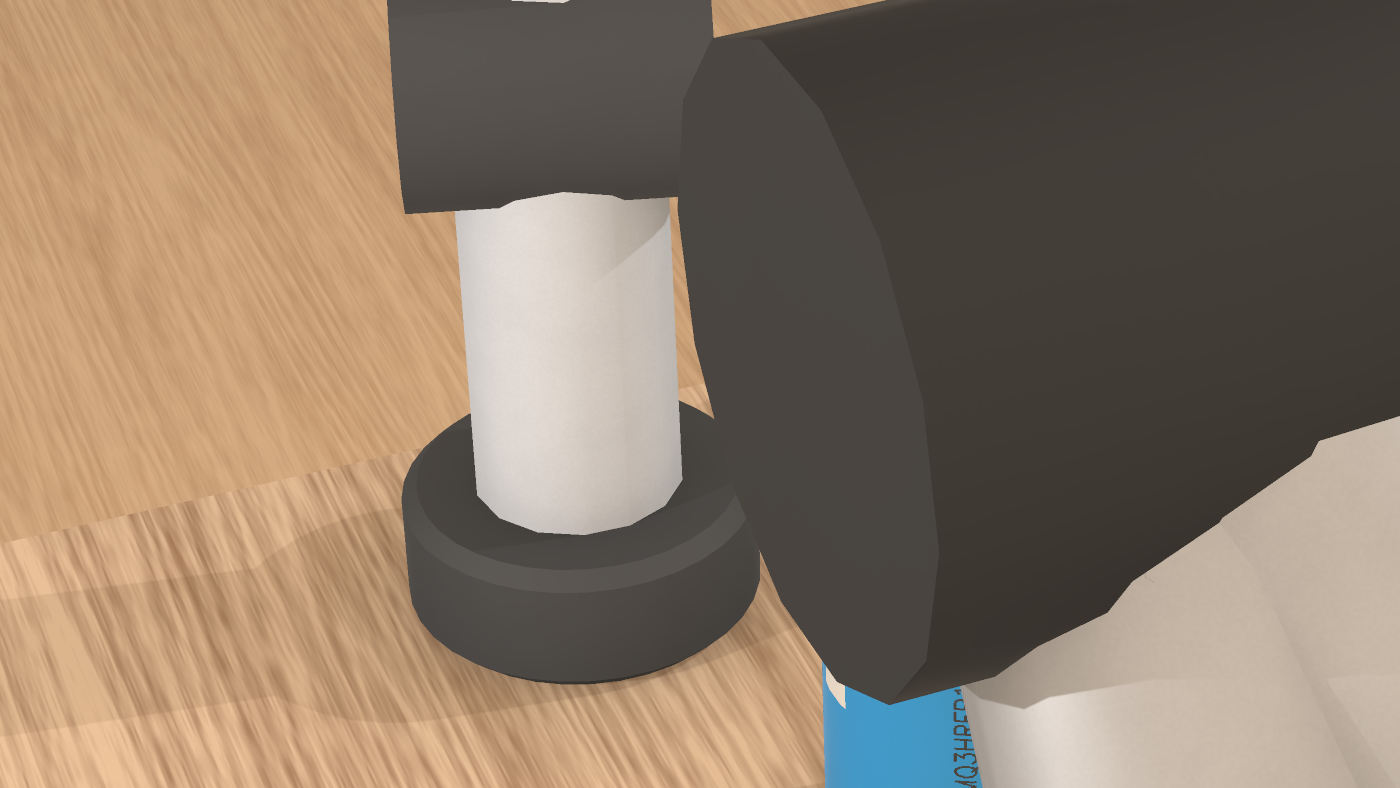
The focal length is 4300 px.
<question>Of the spot at column 649, row 281 and the spot at column 1237, row 768, which has the smaller depth?</question>
<answer>the spot at column 1237, row 768</answer>
<question>Distance of the spot at column 547, row 422 from the lens, in centimetres?</question>
<answer>about 103.7 cm</answer>
<question>Using depth, how far is the spot at column 549, row 617 from the spot at column 547, row 422, in centimetres?</question>
<answer>about 4.8 cm</answer>
<question>How far would I have to move to get from the spot at column 885, row 765 to the spot at column 651, row 511 in a straight line, in centimetres?</question>
<answer>about 12.9 cm</answer>
